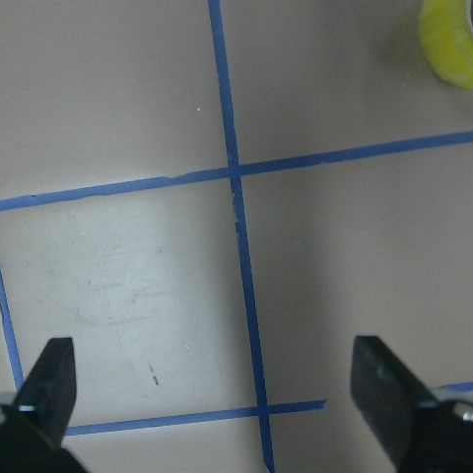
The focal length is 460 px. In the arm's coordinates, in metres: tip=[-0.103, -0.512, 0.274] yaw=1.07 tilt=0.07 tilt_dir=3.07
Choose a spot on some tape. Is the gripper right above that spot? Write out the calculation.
Tape: at (452, 25)
Where the gripper would land: (206, 233)
Gap right in the picture: about 0.187 m
Gap up in the picture: about 0.165 m
Picture right, in the arm's axes = (cos(yaw), sin(yaw)) = (cos(1.07), sin(1.07)) = (0.480, 0.877)
Picture up, in the arm's axes = (-sin(yaw), cos(yaw)) = (-0.877, 0.480)
Move = gap right * picture right + gap up * picture up = 0.187 * (0.480, 0.877) + 0.165 * (-0.877, 0.480) = (-0.055, 0.243) m
Target = tip + move = (-0.103, -0.512) + (-0.055, 0.243) = (-0.158, -0.269) m
Length of the move = sqrt((-0.055)^2 + 0.243^2) = 0.249 m
Lined up (within 0.02 m)? 0.249 >= 0.02, so no
